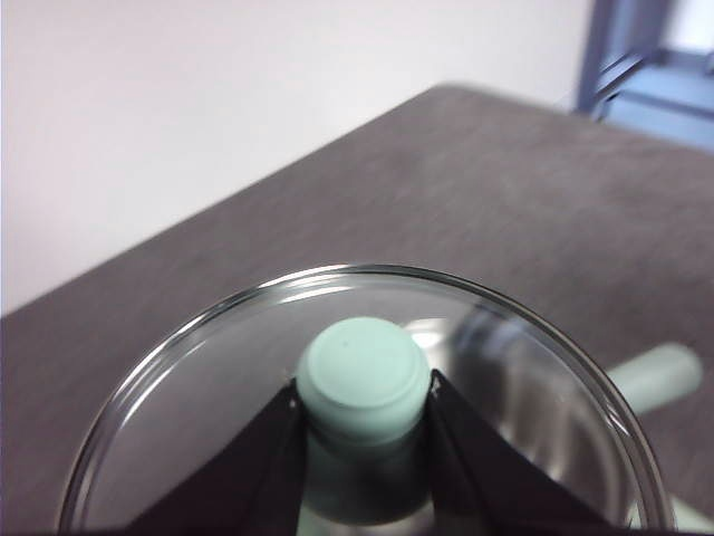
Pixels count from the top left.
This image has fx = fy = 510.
**Distance of the point at x=483, y=258 relative to the point at x=137, y=53? Answer in mm. Roughly is fine.**
416 mm

**Where along the depth axis is the point at x=137, y=53, counting from the camera? Answer in mm. Roughly is fine.**
512 mm

**Check whether the distance from the camera to the point at x=483, y=258 is below 730 mm.**
yes

**Which is nearest the camera out of the point at x=512, y=322 and the point at x=355, y=143?**
the point at x=512, y=322

**What distance separates the point at x=355, y=143 from the point at x=533, y=214? Answer in mm. Roughly is fine.**
293 mm

**What is the depth value of the point at x=322, y=147? Answer in mm. Roughly is fine.**
760 mm

